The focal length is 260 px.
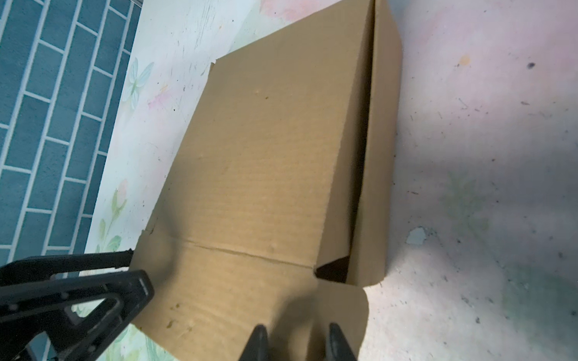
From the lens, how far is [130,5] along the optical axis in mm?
605

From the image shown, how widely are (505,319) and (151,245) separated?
0.681 feet

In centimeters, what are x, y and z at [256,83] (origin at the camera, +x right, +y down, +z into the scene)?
(-2.2, -6.2, 18.2)

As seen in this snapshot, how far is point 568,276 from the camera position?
11.7 centimetres

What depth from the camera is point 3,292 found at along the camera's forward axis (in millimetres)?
104

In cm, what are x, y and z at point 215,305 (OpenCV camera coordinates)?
(-3.4, 5.4, 11.9)

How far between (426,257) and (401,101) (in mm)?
99

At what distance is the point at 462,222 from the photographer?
5.75 inches

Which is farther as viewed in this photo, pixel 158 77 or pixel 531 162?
pixel 158 77

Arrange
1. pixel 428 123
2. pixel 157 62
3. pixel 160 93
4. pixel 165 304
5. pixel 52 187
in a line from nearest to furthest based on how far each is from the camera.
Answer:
pixel 165 304, pixel 428 123, pixel 160 93, pixel 157 62, pixel 52 187

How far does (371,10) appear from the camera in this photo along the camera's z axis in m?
0.148

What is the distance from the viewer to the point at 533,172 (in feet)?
0.435

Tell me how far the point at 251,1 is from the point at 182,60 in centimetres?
14.5

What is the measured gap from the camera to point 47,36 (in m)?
0.499

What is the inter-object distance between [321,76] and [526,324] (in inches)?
6.10

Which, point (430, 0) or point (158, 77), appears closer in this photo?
point (430, 0)

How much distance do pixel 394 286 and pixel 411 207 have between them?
0.156ft

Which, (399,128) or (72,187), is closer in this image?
(399,128)

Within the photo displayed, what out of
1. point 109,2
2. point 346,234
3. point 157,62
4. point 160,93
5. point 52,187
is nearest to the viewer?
point 346,234

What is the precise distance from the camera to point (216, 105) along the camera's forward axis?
0.203m

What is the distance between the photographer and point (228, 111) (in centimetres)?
18.8

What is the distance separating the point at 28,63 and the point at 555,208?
28.53 inches

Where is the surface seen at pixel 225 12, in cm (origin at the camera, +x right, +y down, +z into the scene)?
(-8.3, -20.7, 35.2)
